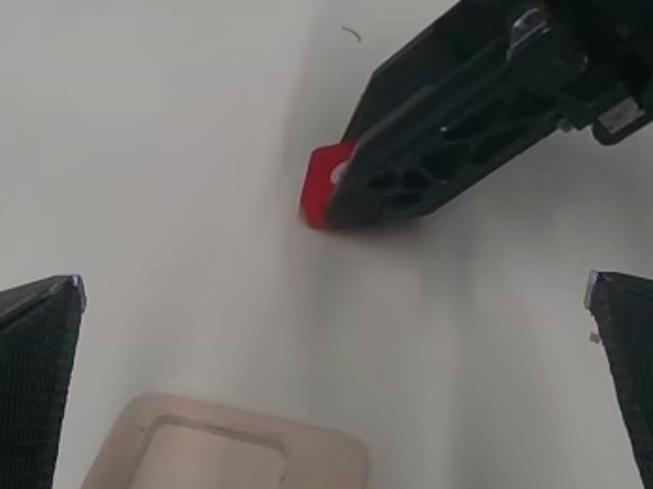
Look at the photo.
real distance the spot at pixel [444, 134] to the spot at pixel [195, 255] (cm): 8.3
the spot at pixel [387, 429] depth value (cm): 17.9
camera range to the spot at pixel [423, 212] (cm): 20.6
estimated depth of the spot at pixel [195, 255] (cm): 21.9
